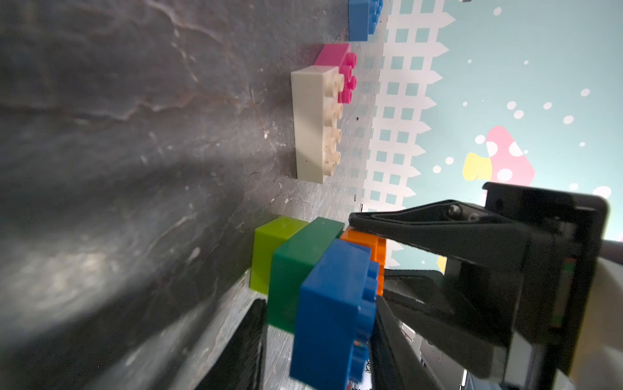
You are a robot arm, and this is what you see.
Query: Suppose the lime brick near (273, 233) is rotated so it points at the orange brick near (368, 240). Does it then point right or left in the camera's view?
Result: Right
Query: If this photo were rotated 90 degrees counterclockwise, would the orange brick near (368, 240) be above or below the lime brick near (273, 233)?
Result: Above
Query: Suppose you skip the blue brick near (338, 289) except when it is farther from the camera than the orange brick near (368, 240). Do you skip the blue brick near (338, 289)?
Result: Yes
